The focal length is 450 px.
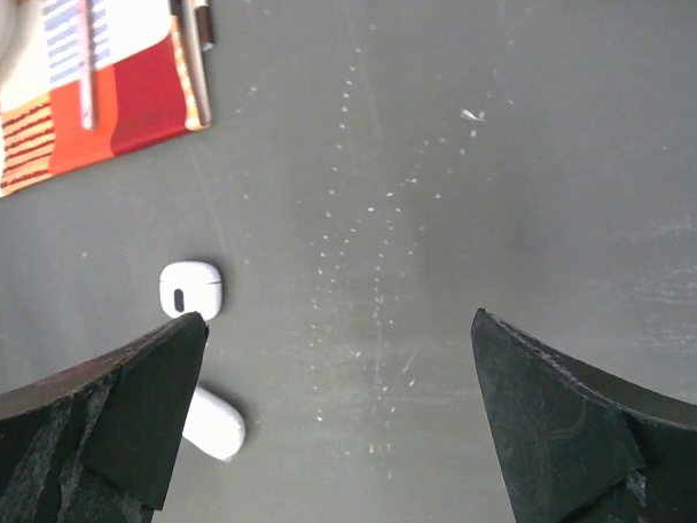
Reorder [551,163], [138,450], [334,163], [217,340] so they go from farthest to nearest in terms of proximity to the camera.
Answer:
[217,340], [334,163], [551,163], [138,450]

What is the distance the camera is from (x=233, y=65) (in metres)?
0.334

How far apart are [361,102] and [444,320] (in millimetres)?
147

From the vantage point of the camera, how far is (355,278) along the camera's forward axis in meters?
0.295

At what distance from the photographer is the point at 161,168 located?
14.65 inches

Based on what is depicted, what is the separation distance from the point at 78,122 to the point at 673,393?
49.4 centimetres

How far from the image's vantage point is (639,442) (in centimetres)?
6.6

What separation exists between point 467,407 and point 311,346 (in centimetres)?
11.1

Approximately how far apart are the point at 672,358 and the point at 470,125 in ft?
0.522

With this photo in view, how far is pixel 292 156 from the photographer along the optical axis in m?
0.313

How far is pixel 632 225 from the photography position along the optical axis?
22.3 cm

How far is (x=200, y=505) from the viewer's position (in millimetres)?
370

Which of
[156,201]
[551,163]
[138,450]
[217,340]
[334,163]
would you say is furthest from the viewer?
[156,201]

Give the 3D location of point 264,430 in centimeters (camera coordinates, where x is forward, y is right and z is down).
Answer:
(33.6, -6.3, 12.6)

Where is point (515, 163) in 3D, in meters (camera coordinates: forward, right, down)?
(0.247, 0.092, -0.054)

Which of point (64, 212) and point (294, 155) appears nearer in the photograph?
point (294, 155)

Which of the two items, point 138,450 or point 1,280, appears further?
point 1,280

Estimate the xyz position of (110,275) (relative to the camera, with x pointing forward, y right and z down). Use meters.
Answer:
(0.408, -0.217, 0.013)

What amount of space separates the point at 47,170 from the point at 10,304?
0.554ft

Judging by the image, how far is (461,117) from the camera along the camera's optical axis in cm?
26.0

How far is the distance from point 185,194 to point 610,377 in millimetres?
336

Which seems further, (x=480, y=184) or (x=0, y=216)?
(x=0, y=216)

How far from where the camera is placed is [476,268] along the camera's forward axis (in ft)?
0.852
